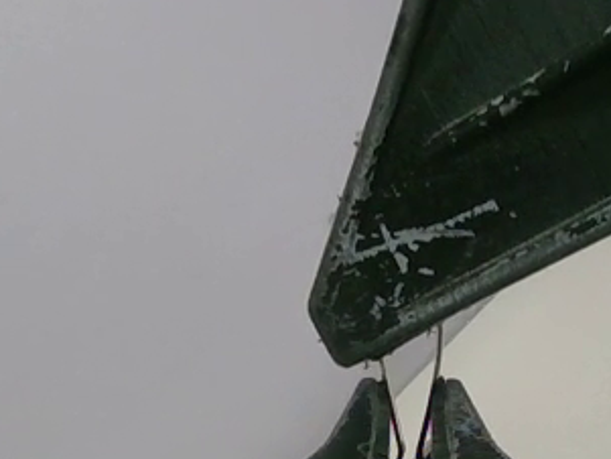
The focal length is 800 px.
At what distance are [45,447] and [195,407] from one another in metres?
0.132

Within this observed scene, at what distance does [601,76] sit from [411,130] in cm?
3.0

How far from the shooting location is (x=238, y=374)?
0.772 m

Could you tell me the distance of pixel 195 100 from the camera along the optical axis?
740 mm

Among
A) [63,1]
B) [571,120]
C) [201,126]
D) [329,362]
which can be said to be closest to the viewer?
[571,120]

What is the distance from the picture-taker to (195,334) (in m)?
0.753

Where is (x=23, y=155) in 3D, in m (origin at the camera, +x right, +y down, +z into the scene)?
(-0.225, -0.058, 0.687)

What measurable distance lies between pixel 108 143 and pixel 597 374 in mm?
461

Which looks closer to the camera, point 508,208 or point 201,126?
point 508,208

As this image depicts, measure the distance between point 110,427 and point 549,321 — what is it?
1.380ft

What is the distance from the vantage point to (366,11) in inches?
31.49

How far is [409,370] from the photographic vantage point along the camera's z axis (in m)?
0.836

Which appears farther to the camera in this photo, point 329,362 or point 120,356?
point 329,362

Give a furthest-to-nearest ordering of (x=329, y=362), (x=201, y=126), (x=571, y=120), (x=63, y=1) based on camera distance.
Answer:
1. (x=329, y=362)
2. (x=201, y=126)
3. (x=63, y=1)
4. (x=571, y=120)

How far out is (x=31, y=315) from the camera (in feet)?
2.288

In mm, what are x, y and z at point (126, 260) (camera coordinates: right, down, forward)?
(-154, 29, 725)

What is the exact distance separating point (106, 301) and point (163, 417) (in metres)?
0.120

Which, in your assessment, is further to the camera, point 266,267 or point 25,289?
point 266,267

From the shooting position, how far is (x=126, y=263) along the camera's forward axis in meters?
0.725

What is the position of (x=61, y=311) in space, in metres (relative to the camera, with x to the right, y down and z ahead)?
(-0.204, 0.071, 0.706)

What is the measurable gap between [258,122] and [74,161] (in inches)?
6.55

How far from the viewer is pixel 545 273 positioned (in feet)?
2.724

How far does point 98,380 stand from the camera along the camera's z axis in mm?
721
